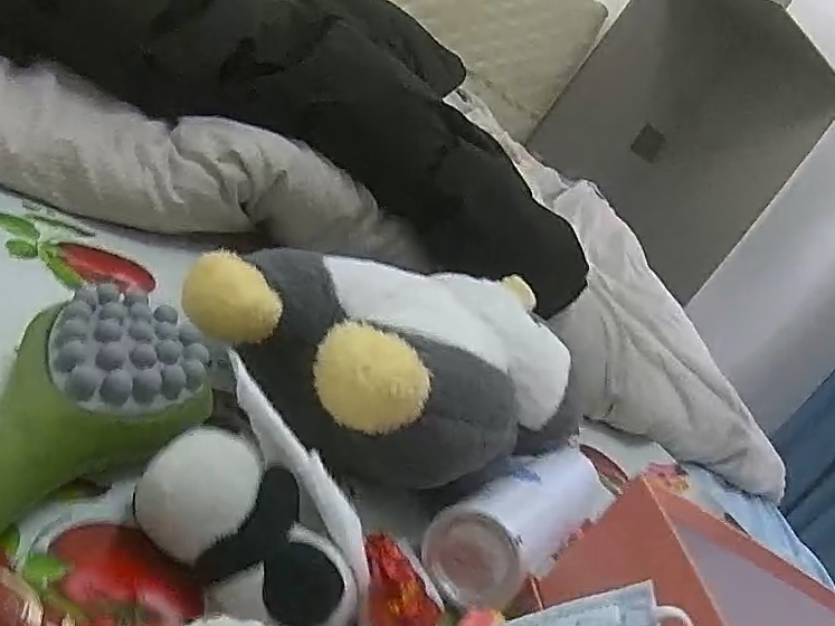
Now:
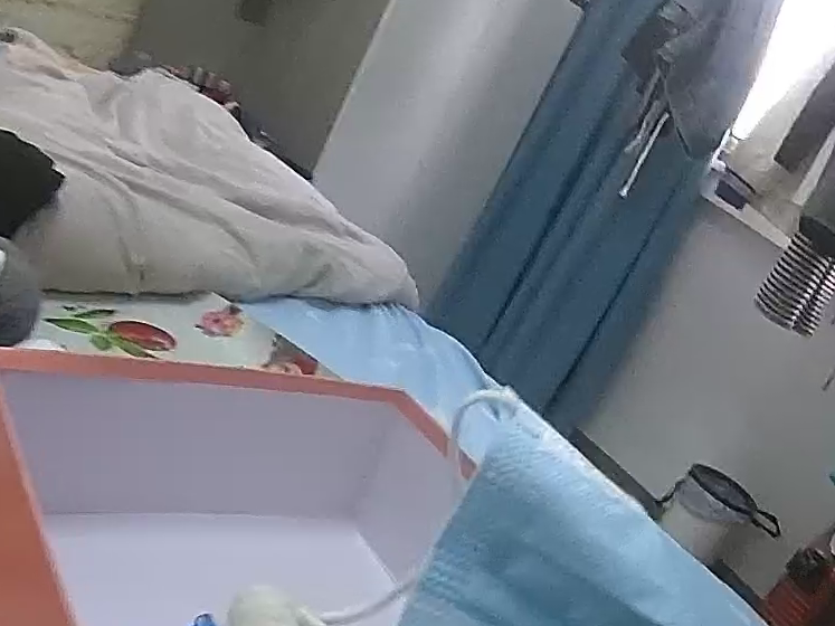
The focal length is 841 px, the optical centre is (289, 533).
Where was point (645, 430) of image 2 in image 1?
out of view
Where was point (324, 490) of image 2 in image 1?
out of view
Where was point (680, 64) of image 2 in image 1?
out of view
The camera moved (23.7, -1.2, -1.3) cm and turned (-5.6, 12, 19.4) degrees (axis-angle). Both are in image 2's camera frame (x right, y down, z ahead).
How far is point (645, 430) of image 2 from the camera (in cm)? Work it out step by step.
In image 1: out of view, so can't triangulate
Depth by eye ≈ 241.8 cm
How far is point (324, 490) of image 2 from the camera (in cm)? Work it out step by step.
In image 1: out of view, so can't triangulate
Depth by eye ≈ 62.8 cm
